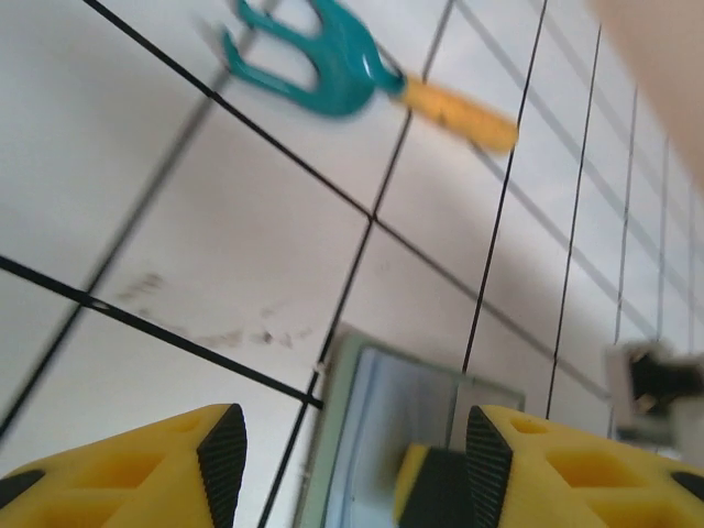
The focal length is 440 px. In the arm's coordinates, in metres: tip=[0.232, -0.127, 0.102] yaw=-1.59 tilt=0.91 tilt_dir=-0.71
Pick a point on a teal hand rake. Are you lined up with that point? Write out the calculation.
Teal hand rake: at (320, 56)
Where the gripper would land if lowered vertically: (196, 391)
Gap right in the picture ≈ 0.049 m
Gap up in the picture ≈ 0.162 m
Picture right, in the arm's axes = (cos(yaw), sin(yaw)) = (cos(-1.59), sin(-1.59)) = (-0.019, -1.000)
Picture up, in the arm's axes = (-sin(yaw), cos(yaw)) = (1.000, -0.019)
Move = gap right * picture right + gap up * picture up = 0.049 * (-0.019, -1.000) + 0.162 * (1.000, -0.019) = (0.161, -0.052) m
New position = tip + move = (0.232, -0.127) + (0.161, -0.052) = (0.393, -0.179) m
Distance to move = sqrt(0.161^2 + (-0.052)^2) = 0.169 m
Lined up (within 0.02 m)? 0.169 >= 0.02, so no
